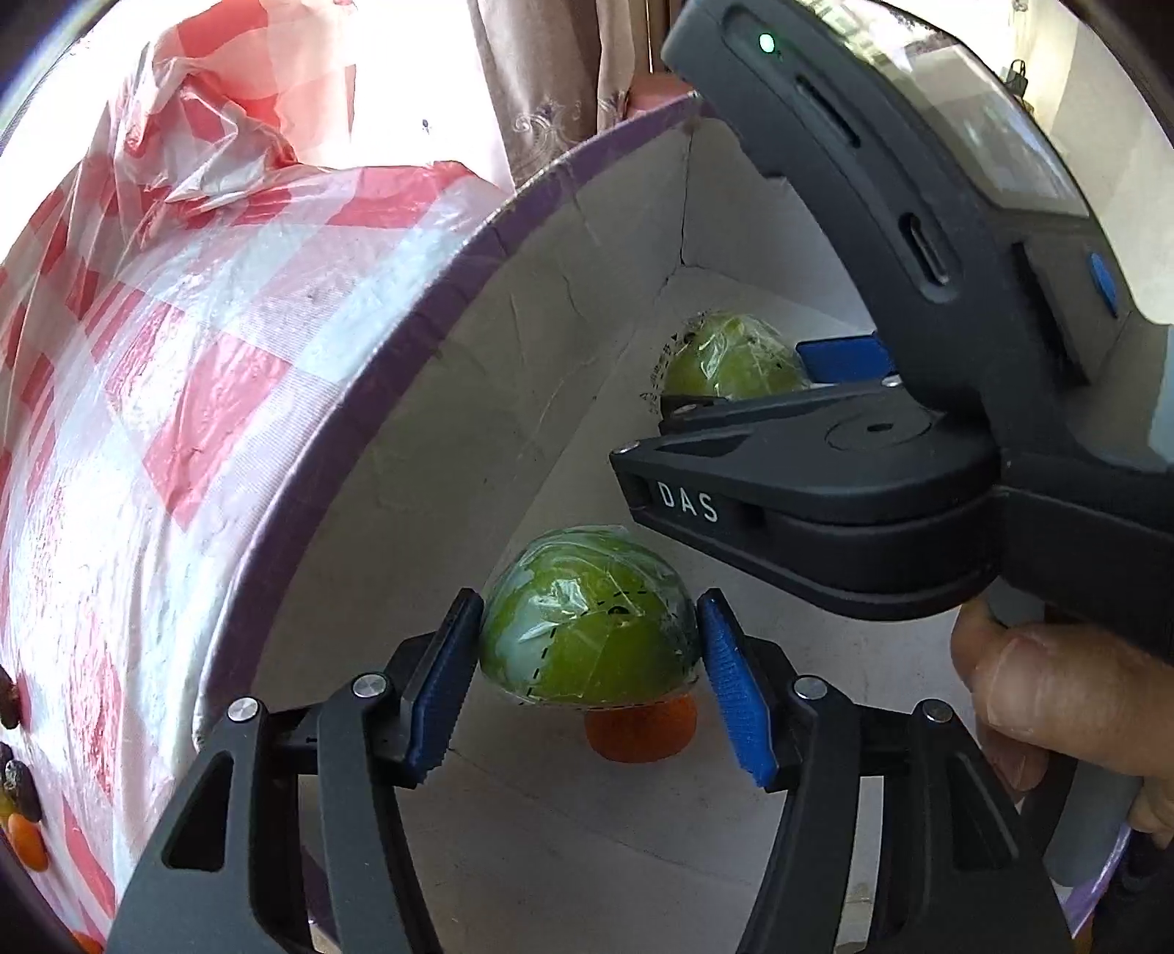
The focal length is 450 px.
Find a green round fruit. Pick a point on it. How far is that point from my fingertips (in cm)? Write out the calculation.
Where the fingertips would meet: at (588, 605), depth: about 13.1 cm
Green round fruit: at (588, 621), depth: about 9.3 cm
Forward = object depth - fingertip depth = 9.3 - 13.1 = -3.8 cm
Right of the fingertips: about 0.0 cm
Down from the fingertips: about -0.6 cm
Straight-line distance = sqrt(forward^2 + right^2 + down^2) = sqrt((-3.8)^2 + 0.0^2 + (-0.6)^2) = 3.8 cm
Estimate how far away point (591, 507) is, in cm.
19.7
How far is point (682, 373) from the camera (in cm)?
16.5
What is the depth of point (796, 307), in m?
0.234
